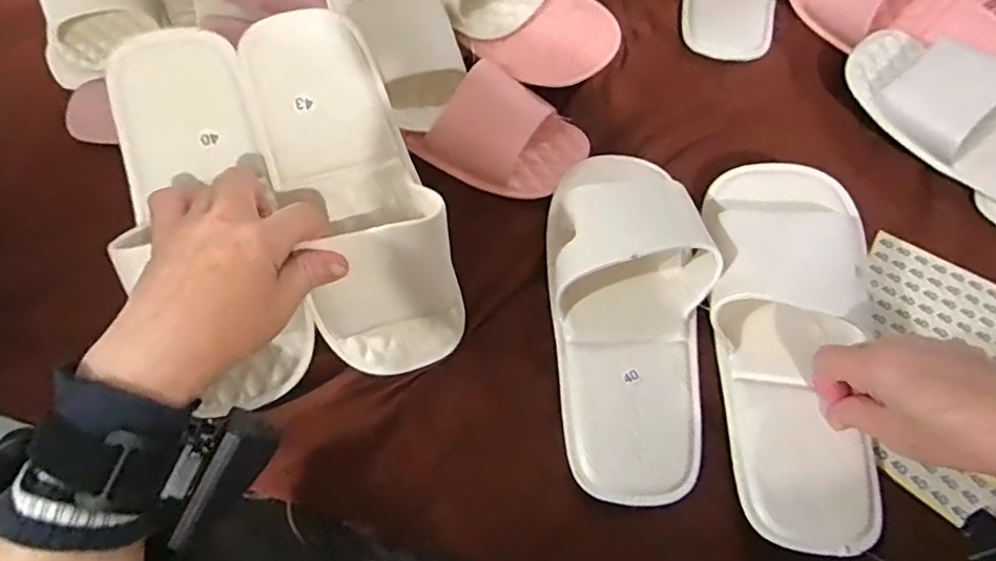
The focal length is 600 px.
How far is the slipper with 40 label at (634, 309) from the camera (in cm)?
42.0
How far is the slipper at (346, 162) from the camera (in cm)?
37.6
